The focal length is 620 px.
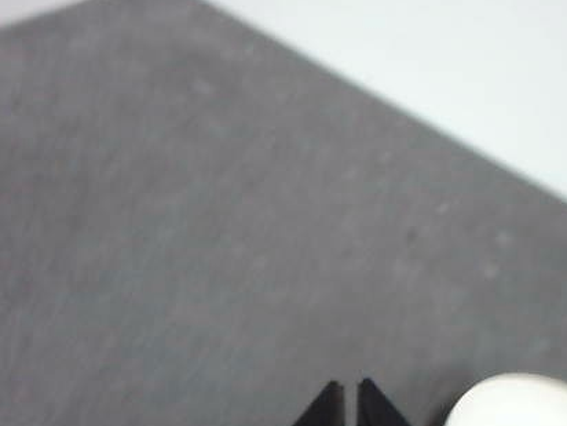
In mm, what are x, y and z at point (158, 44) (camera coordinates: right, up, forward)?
(-110, 150, 590)

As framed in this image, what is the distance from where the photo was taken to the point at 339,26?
69.4 cm

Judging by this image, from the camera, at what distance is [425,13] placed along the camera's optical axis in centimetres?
66.7

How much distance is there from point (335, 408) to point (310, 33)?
2.104 feet

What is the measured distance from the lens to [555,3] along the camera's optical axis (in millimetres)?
634

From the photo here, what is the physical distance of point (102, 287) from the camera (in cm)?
32.1

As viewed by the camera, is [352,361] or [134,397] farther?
[352,361]

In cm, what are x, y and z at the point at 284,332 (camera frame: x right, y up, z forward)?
(0.0, -6.6, 34.5)

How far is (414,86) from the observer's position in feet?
2.306

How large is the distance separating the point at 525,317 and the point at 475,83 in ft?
1.033

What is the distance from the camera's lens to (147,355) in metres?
0.297

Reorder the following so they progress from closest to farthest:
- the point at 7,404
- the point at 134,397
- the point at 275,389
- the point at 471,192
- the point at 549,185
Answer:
the point at 7,404, the point at 134,397, the point at 275,389, the point at 471,192, the point at 549,185

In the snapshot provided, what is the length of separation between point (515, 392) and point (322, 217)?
0.603 feet

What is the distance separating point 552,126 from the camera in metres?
0.687

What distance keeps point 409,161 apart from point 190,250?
12.39 inches

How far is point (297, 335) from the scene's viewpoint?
1.140 feet

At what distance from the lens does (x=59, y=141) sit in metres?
0.407

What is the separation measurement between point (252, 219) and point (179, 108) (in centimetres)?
13.5

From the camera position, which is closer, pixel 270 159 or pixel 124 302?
pixel 124 302

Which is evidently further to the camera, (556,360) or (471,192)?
(471,192)

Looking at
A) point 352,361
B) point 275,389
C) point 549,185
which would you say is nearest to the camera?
point 275,389

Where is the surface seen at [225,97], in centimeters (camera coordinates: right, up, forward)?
(-5.0, 10.0, 56.0)

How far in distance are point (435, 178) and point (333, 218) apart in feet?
0.620
